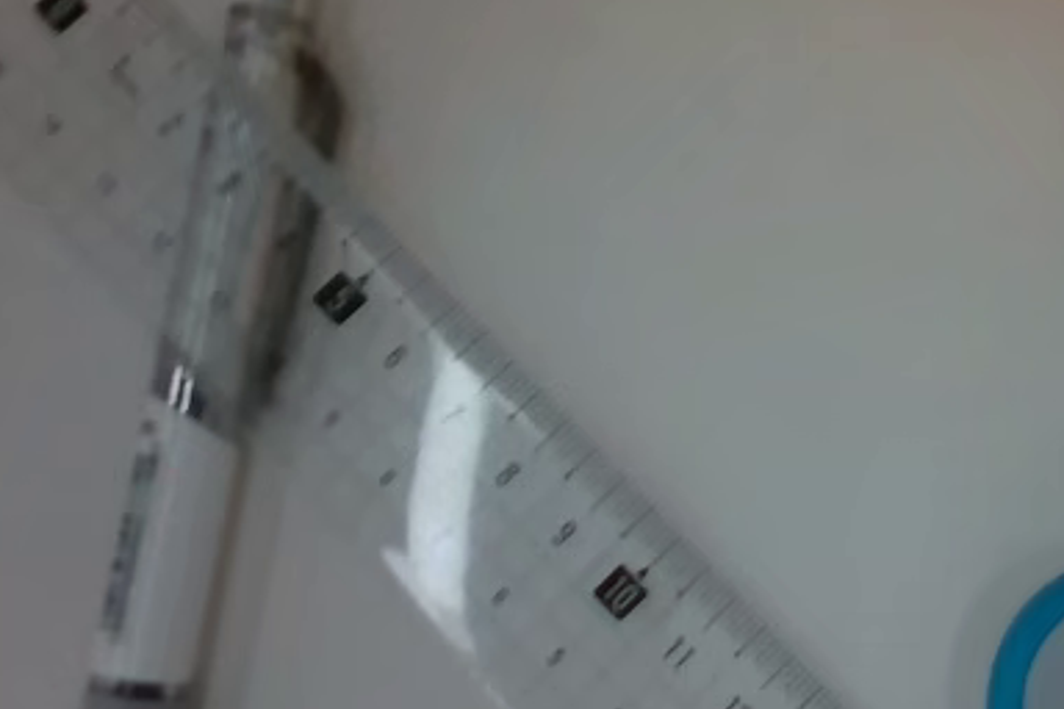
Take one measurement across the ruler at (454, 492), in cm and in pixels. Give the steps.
Real size ≈ 2.8 cm
Edge pixels: (386, 558), (551, 401)
Apparent size = √((551 - 386)² + (558 - 401)²) = 228 px
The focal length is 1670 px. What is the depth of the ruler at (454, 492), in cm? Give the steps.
Distance = focal length × real size / apparent size = 1670 × 2.8 / 228 = 20.5 cm
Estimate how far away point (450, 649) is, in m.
0.20
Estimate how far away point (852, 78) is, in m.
0.21
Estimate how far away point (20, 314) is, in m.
0.22
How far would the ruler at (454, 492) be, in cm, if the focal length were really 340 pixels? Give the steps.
Distance = focal length × real size / apparent size = 340 × 2.8 / 228 = 4.2 cm
